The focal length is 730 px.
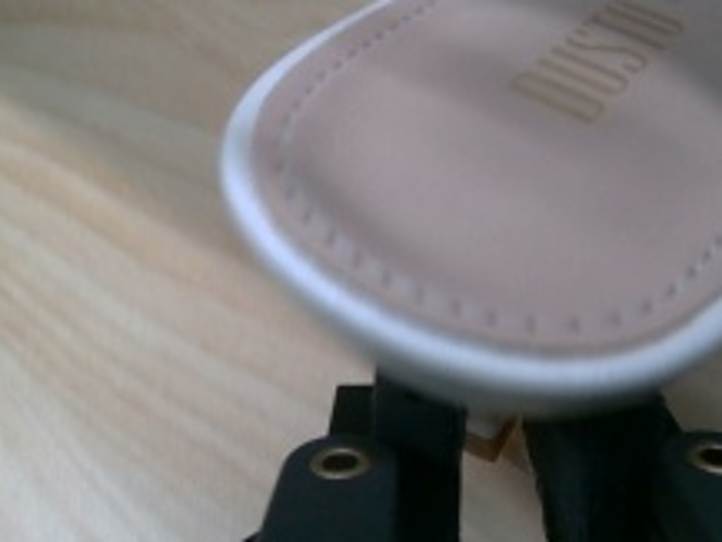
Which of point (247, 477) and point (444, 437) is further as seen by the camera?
point (247, 477)

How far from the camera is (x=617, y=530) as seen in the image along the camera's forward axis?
0.235 feet

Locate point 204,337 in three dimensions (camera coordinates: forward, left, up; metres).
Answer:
(0.154, 0.032, -0.014)

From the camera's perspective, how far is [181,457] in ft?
0.469

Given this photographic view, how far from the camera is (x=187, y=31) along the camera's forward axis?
0.199 meters

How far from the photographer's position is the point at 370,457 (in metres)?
0.072

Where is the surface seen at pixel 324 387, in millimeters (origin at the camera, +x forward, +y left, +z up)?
(143, 7, -23)

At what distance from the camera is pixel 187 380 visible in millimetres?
150

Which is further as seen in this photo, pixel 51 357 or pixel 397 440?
pixel 51 357

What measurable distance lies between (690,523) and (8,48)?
0.696 ft

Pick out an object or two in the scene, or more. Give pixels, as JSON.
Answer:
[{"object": "pale leather sandal", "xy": [553, 174]}]

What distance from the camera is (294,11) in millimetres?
195

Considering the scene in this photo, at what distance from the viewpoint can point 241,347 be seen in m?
0.151

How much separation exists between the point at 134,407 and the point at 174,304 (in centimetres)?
2.3

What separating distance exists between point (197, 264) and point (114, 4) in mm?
92

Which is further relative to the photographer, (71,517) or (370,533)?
(71,517)

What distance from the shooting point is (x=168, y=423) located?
147 mm
